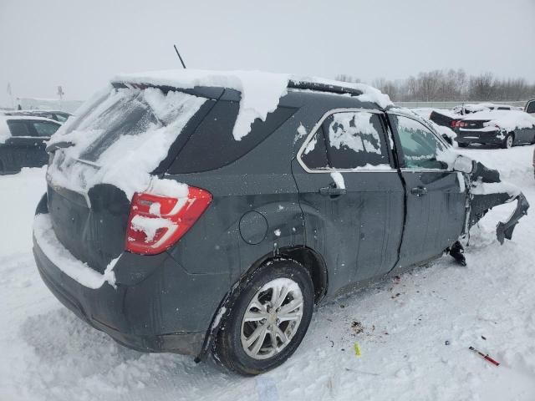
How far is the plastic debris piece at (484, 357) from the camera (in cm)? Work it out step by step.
Edge pixels: (470, 346), (499, 365)
Physical size: about 23.6 cm
Apparent size = sqrt((499 - 470)^2 + (365 - 346)^2) = 35 px
Focal length: about 380 px
Distance from the camera = focal length * physical size / apparent size = 380 * 23.6 / 35 = 256.2 cm
